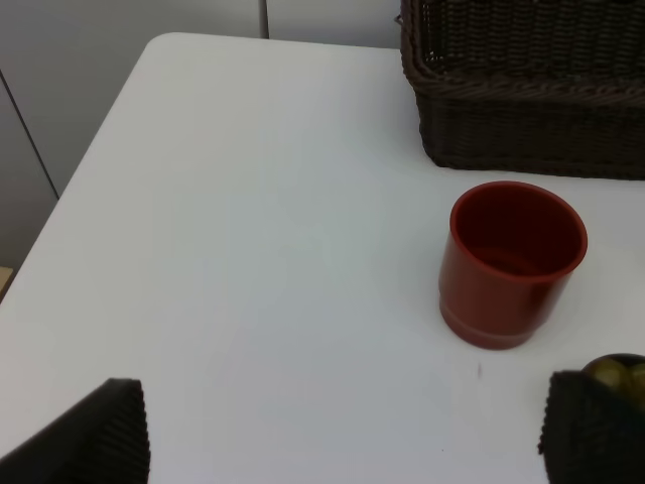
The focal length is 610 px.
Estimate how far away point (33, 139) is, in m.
0.802
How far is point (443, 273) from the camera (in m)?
0.402
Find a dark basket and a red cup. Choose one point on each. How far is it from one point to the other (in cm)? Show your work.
Dark basket: at (527, 85), depth ≈ 43.4 cm
Red cup: at (516, 246), depth ≈ 42.6 cm
Offset across the image ≈ 11.4 cm
Depth offset = 43.4 − 42.6 = 0.8 cm
Total distance = √(offset across the image² + depth offset²) = √(11.4² + 0.8²) = 11.4 cm
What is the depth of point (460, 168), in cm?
51.8
